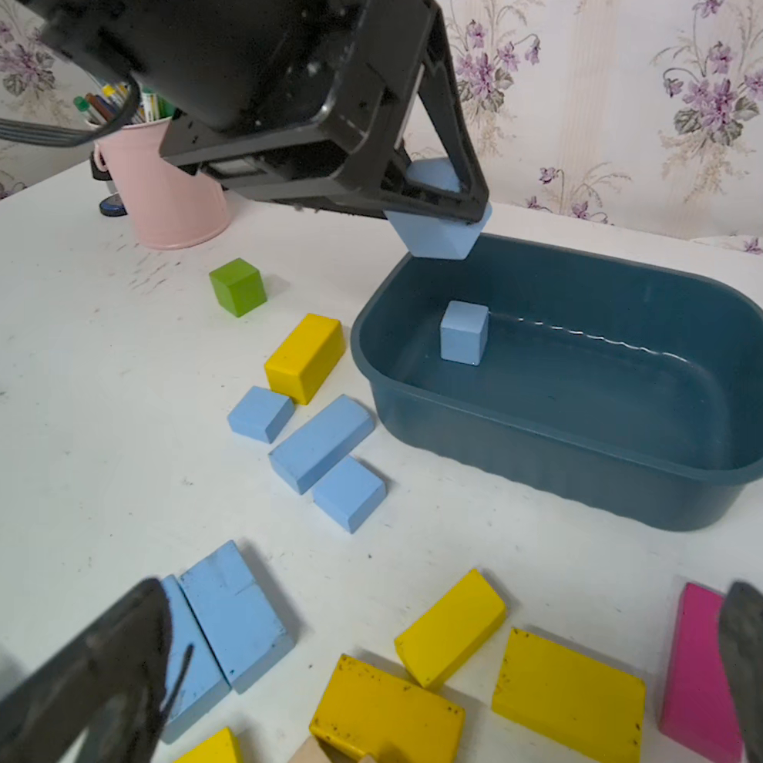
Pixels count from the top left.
length estimate for the blue brick at (240, 622) - 6.1 centimeters.
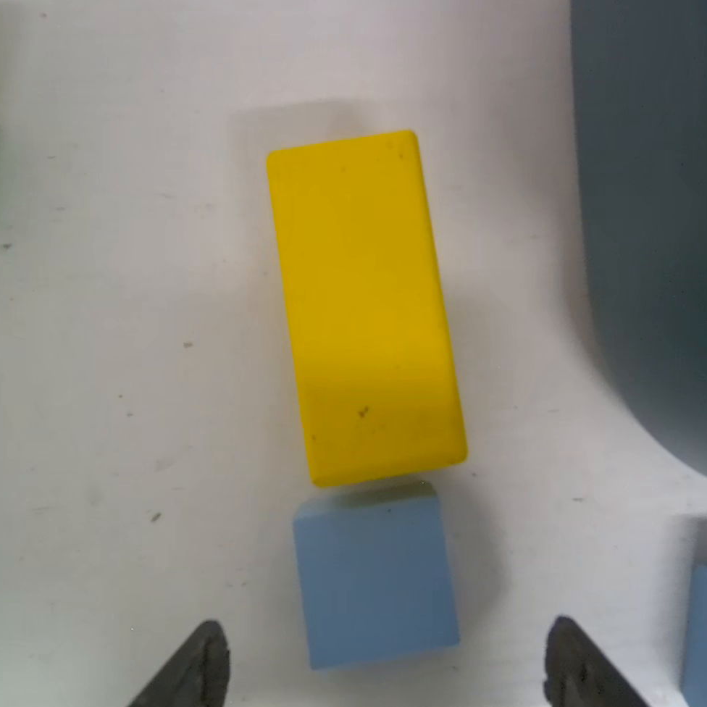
length estimate for the yellow block at (361, 277) - 5.7 centimeters.
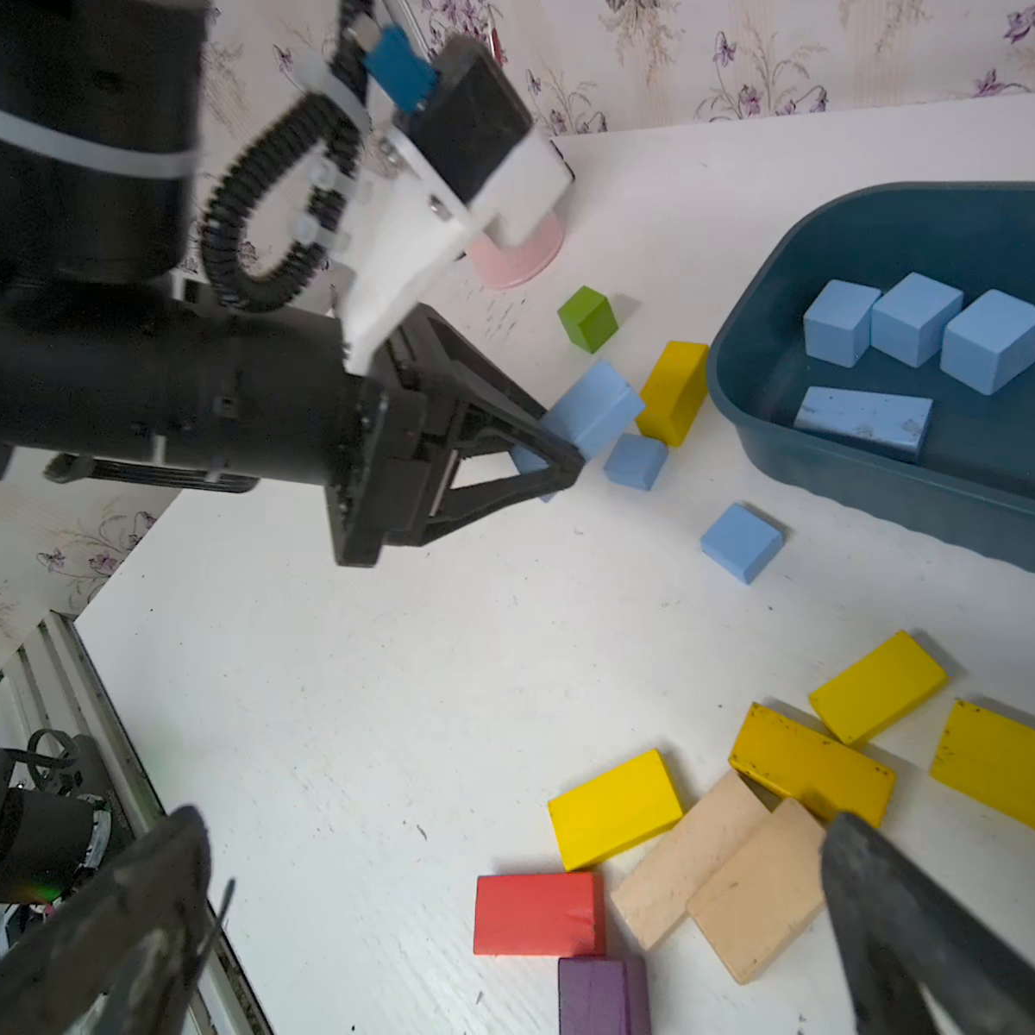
length estimate for the red block at (540, 914) - 6.2 centimeters.
